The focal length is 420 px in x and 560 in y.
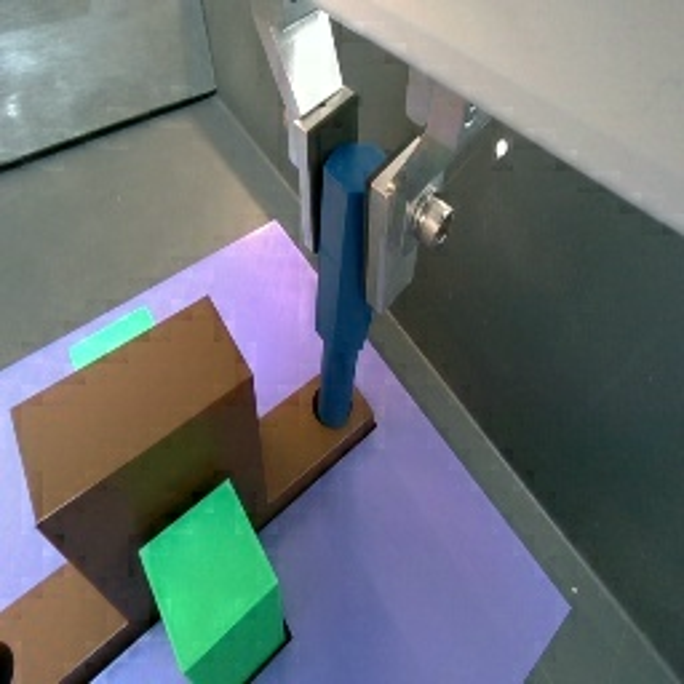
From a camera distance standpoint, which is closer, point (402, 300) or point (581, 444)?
point (581, 444)

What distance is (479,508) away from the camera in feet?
0.629

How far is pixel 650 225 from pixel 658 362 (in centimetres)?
4.8

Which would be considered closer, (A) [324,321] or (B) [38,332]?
(A) [324,321]

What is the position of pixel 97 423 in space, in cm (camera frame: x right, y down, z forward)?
(-6.5, 1.7, 11.3)

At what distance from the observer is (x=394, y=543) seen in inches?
7.16

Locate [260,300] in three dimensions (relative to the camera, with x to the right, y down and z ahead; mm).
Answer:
(-43, -18, 245)

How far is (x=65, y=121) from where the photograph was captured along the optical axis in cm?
39.1

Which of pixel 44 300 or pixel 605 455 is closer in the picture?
pixel 605 455

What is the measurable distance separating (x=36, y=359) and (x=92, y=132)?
0.258m

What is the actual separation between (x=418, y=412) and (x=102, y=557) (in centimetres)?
14.7

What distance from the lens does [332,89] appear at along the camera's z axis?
13.5 centimetres

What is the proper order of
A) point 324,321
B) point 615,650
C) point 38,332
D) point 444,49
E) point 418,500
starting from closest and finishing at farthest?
point 444,49
point 324,321
point 418,500
point 615,650
point 38,332

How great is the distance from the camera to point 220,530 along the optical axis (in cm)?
12.7

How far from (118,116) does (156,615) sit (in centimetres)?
38.2

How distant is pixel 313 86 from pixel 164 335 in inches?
2.93

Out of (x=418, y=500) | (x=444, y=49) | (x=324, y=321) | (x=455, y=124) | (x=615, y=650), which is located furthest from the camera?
(x=615, y=650)

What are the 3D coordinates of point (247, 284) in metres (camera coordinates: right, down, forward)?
(-0.052, -0.026, 0.251)

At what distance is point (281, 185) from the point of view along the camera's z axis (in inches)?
15.31

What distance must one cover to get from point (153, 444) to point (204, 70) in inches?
16.71

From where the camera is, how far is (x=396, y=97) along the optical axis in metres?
0.274

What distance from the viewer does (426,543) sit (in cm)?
18.3

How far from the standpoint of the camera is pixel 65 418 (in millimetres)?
113
